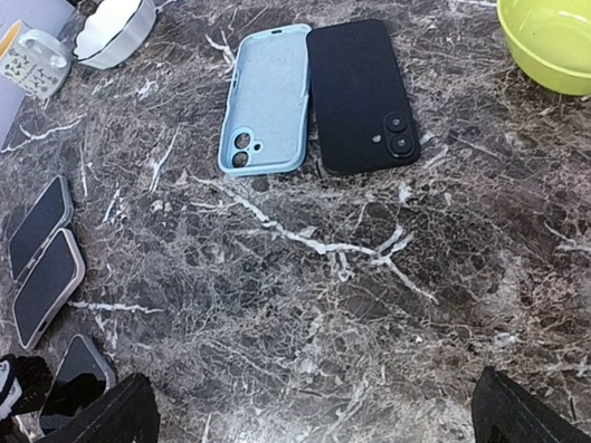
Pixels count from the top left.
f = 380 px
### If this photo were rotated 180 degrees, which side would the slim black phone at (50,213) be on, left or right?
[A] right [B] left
A

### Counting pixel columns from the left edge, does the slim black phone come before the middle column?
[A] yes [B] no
A

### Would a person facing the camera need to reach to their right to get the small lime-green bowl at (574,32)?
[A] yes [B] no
B

